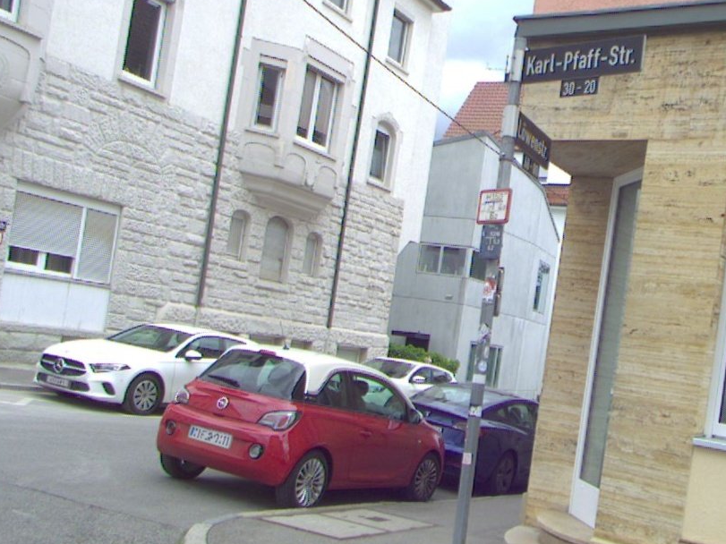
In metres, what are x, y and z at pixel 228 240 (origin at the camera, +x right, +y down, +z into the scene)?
(-2.93, -0.65, 20.65)

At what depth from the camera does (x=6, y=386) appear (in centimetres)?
1429

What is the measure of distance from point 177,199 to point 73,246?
2.55 m

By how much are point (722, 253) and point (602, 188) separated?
6.68 ft

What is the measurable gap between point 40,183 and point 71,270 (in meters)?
1.72

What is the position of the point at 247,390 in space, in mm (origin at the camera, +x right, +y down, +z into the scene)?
(-1068, 1090, 8578)

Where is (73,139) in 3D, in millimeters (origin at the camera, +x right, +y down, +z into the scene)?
(-5155, -2288, 17269)

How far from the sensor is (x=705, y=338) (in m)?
5.69

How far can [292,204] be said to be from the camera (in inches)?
856

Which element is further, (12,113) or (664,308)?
(12,113)

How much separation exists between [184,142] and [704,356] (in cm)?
1528

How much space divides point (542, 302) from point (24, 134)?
109 feet

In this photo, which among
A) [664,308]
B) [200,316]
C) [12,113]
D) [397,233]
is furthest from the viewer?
[397,233]

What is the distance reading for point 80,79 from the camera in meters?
17.3

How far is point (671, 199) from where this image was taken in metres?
5.98

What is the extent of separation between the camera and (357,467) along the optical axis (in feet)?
29.7

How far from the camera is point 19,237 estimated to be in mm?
16731

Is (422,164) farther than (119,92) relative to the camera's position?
Yes

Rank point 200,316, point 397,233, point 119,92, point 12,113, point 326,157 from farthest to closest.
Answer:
1. point 397,233
2. point 326,157
3. point 200,316
4. point 119,92
5. point 12,113

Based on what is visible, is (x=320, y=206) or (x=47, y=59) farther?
(x=320, y=206)

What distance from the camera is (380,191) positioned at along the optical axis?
25091 millimetres

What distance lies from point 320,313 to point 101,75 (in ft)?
26.7

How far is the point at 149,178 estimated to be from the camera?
1872 centimetres
